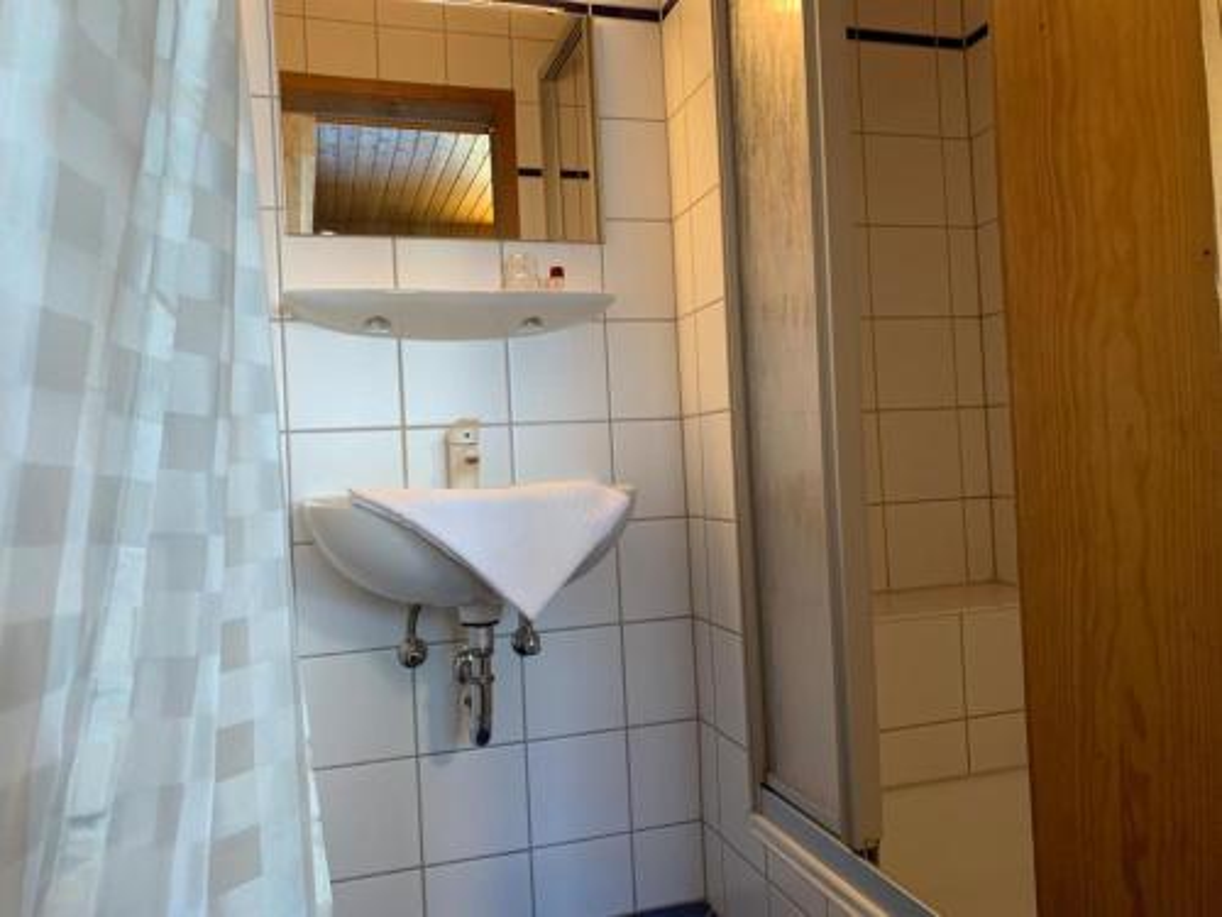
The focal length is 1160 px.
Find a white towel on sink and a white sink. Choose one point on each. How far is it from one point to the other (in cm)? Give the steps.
White towel on sink: pixel (509, 531), depth ≈ 174.2 cm
White sink: pixel (406, 558), depth ≈ 177.1 cm
Gap across the image ≈ 16.5 cm
Depth gap = 177.1 - 174.2 = 2.9 cm
Distance = sqrt(gap across the image^2 + depth gap^2) = sqrt(16.5^2 + 2.9^2) = 16.8 cm
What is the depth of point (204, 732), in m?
0.928
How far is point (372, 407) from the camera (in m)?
2.013
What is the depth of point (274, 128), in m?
1.983
